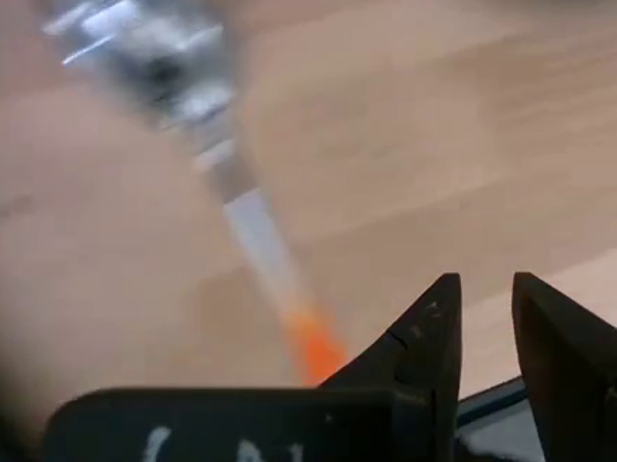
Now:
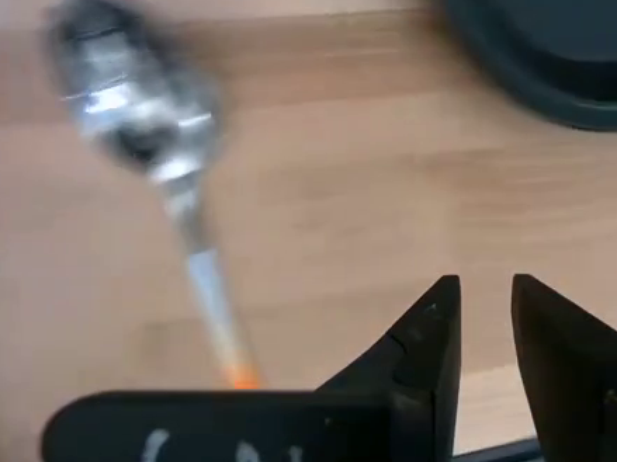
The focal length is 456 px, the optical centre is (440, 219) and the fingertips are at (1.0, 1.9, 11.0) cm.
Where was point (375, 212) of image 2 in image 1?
[409, 124]
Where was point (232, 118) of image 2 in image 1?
[249, 44]
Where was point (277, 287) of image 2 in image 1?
[323, 219]
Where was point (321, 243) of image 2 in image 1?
[359, 165]
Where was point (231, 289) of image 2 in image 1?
[280, 225]
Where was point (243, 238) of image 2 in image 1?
[281, 170]
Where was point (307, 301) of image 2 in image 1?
[356, 230]
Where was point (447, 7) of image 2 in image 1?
out of view
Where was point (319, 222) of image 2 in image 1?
[354, 142]
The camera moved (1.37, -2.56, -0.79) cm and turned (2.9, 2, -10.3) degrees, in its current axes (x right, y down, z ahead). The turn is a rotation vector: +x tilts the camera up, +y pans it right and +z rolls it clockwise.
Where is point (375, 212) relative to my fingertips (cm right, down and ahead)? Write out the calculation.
In image 1: (409, 124)
Lens distortion: small
Corrected for the turn = (409, 124) rotated by (-2.9, -2, 10.3) degrees = (409, 142)
Parallax in y = 142 - 212 = -70 px
Pixels from centre = 142 - 219 = -77 px
Depth = (focal length * move down - pixels from centre * move ahead) / parallax = (456 * (-2.56) - (-77) * (-0.79)) / (-70) = (-1167.36 - 60.83) / (-70) = -1228.19 / (-70) = 17.5 cm
Right of the camera = (x - centre x) * depth / focal length = (375 - 440) * 17.5 / 456 = -2.5 cm
Down from the camera = (y - centre y) * depth / focal length = (212 - 219) * 17.5 / 456 = -0.3 cm
Offset = (right, down, depth) - fingertips = (-2.5, -0.3, 17.5) - (1.0, 1.9, 11.0) = (-3.5, -2.2, 6.5) cm
Between the fingers? no
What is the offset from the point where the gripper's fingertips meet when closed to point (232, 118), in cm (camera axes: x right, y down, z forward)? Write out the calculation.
In image 1: (249, 44)
Lens distortion: small
Corrected for the turn = (249, 44) rotated by (-2.9, -2, 10.3) degrees = (266, 35)
Parallax in y = 35 - 118 = -83 px
Pixels from centre = 35 - 219 = -184 px
Depth = (focal length * move down - pixels from centre * move ahead) / parallax = (456 * (-2.56) - (-184) * (-0.79)) / (-83) = (-1167.36 - 145.36) / (-83) = -1312.72 / (-83) = 15.8 cm
Right of the camera = (x - centre x) * depth / focal length = (232 - 440) * 15.8 / 456 = -7.2 cm
Down from the camera = (y - centre y) * depth / focal length = (118 - 219) * 15.8 / 456 = -3.5 cm
Offset = (right, down, depth) - fingertips = (-7.2, -3.5, 15.8) - (1.0, 1.9, 11.0) = (-8.2, -5.4, 4.8) cm
Between the fingers? no
